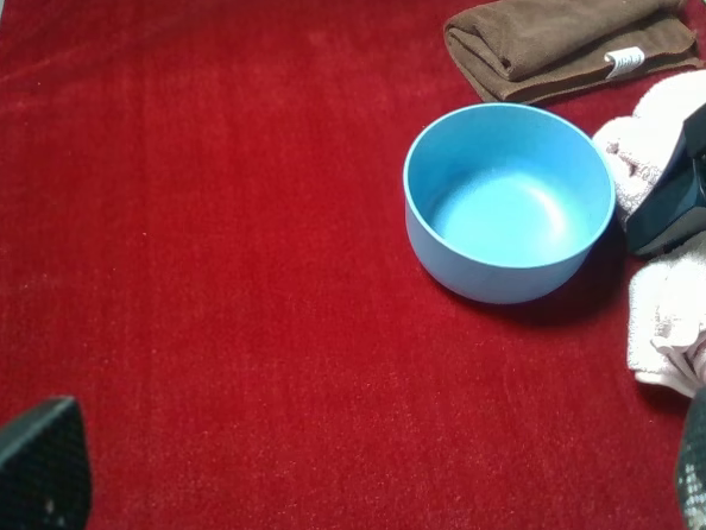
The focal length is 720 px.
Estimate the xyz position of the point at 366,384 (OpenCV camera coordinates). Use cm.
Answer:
(0.7, 6.2, 37.6)

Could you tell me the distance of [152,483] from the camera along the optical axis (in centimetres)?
34.4

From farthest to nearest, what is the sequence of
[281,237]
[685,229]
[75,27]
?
[75,27], [281,237], [685,229]

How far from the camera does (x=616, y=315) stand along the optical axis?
39.8cm

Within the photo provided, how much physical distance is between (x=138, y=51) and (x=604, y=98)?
1.110 feet

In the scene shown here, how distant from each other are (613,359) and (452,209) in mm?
127

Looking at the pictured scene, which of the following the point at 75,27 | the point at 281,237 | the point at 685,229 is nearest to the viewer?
the point at 685,229

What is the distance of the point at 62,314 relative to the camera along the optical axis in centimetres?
40.4

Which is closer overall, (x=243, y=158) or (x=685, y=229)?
(x=685, y=229)

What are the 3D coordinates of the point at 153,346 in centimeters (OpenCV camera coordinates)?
(-10.7, 4.4, 39.0)

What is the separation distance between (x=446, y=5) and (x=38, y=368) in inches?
15.50

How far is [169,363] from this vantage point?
0.384 metres

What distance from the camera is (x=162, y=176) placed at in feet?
1.530

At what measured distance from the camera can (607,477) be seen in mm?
343

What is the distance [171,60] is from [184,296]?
0.213m

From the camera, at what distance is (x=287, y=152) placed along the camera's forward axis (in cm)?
47.5

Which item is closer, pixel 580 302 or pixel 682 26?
pixel 580 302

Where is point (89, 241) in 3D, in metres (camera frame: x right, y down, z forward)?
(-0.157, -0.014, 0.435)

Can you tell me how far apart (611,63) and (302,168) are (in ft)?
0.745

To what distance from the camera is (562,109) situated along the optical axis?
494 millimetres

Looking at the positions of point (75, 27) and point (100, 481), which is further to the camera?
point (75, 27)

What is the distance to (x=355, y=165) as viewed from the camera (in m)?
0.467

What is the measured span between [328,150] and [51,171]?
0.179m
